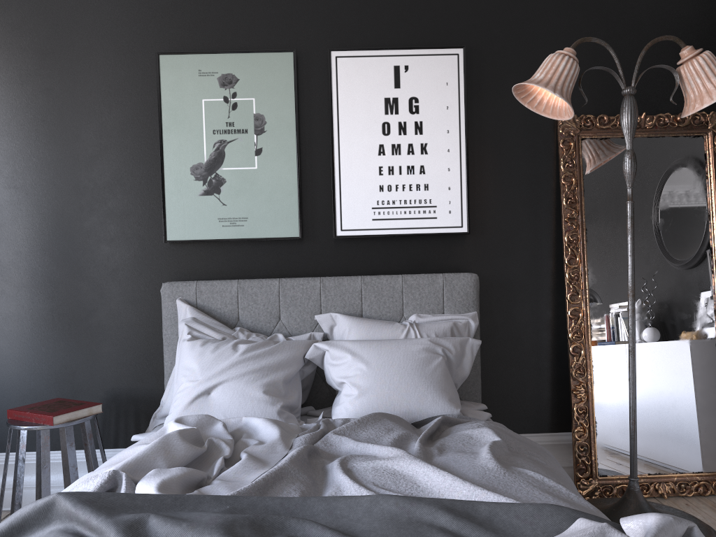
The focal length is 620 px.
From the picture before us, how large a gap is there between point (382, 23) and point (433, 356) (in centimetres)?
195

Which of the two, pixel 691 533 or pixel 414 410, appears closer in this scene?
pixel 691 533

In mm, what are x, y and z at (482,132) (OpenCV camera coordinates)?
(728, -866, 3616)

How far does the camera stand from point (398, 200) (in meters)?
3.57

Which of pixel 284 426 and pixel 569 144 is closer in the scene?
pixel 284 426

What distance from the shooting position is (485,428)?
2450 millimetres

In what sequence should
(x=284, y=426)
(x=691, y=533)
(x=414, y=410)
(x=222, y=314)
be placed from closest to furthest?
(x=691, y=533), (x=284, y=426), (x=414, y=410), (x=222, y=314)

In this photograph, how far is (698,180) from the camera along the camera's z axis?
3597 mm

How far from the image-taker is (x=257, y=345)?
3071 millimetres

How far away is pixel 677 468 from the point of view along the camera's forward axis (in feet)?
11.5

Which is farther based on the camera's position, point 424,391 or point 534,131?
point 534,131

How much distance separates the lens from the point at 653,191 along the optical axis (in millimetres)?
3588

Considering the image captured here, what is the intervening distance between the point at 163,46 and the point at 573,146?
2.42 meters

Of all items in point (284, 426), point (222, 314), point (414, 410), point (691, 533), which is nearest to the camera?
point (691, 533)

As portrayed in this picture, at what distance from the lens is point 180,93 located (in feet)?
11.5

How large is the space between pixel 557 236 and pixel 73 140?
113 inches

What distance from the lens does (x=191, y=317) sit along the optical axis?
3.31m

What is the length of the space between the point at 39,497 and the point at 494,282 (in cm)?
275

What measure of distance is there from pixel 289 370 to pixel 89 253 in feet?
4.82

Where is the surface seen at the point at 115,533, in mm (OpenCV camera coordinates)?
(-584, 606, 1490)

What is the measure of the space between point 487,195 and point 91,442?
8.20 ft

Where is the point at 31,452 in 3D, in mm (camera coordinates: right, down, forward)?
(-1906, 998, 3615)

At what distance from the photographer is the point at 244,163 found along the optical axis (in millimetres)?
3540
